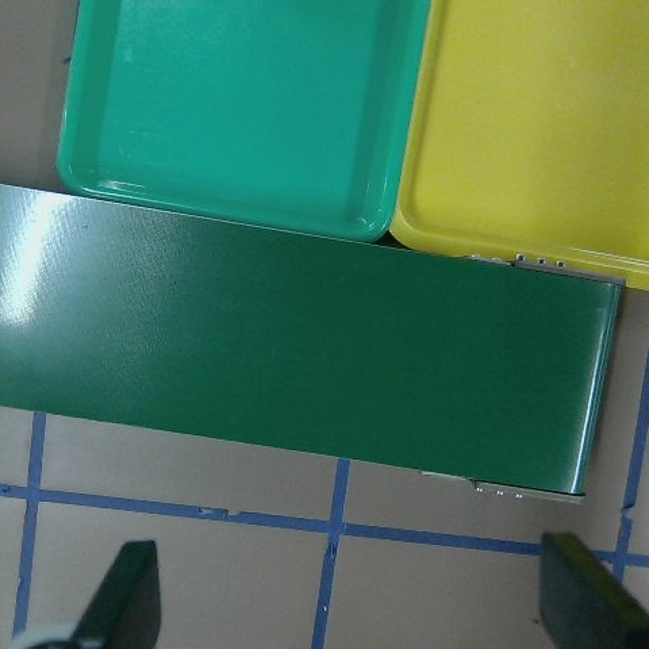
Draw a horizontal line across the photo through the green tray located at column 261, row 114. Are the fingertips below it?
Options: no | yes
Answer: yes
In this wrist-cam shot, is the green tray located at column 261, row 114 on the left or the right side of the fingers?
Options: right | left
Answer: left
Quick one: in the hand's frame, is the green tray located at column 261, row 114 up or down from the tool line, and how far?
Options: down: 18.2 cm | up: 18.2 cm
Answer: up: 18.2 cm
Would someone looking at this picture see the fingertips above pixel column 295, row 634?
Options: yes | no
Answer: yes
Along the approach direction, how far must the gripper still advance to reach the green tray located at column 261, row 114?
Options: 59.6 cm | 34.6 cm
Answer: 34.6 cm
